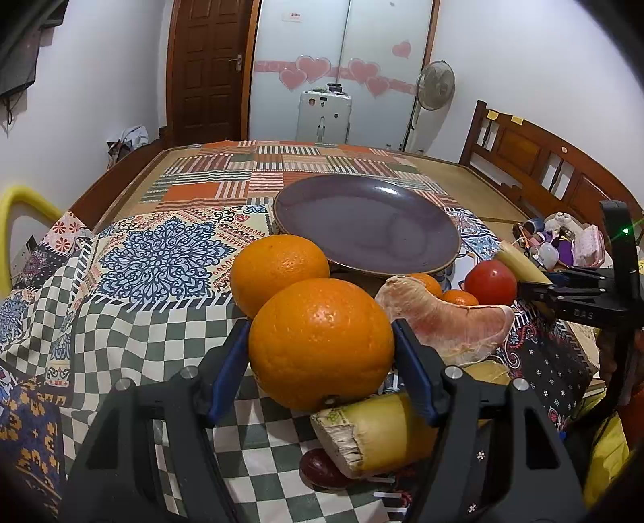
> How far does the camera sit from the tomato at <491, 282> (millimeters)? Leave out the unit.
164
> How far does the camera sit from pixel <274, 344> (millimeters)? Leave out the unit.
87
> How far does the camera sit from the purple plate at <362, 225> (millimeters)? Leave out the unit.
251
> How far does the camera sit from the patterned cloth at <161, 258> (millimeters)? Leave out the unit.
194
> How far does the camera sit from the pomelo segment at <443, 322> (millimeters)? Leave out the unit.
133
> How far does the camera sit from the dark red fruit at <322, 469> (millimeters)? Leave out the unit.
81
